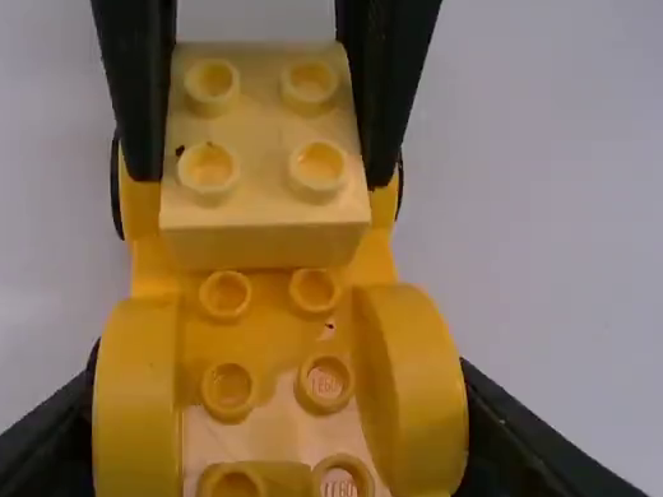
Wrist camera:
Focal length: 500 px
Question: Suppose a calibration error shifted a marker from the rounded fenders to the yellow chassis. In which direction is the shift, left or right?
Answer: Left

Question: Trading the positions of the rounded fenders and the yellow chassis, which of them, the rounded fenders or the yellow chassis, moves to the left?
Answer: The rounded fenders

